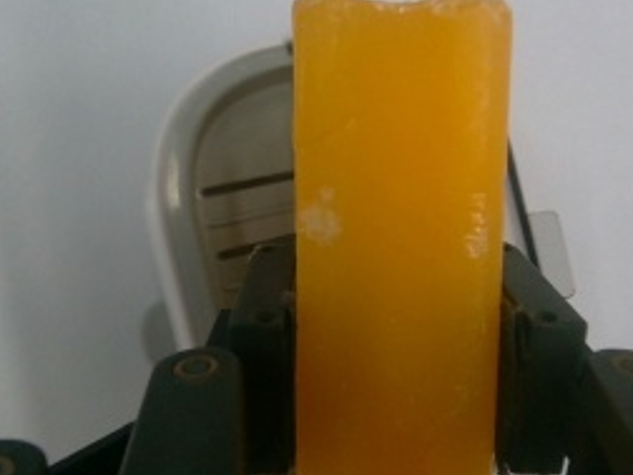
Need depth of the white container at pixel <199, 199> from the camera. Approximately 111 millimeters
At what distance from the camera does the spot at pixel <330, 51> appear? Approximately 72 millimeters
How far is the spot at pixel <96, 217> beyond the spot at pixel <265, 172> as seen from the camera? Approximately 58 millimeters
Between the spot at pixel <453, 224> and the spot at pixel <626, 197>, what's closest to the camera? The spot at pixel <453, 224>
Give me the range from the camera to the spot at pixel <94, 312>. Approximately 173 millimeters
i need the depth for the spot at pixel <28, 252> Approximately 172 millimeters
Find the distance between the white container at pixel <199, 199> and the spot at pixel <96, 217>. Approximately 77 millimeters
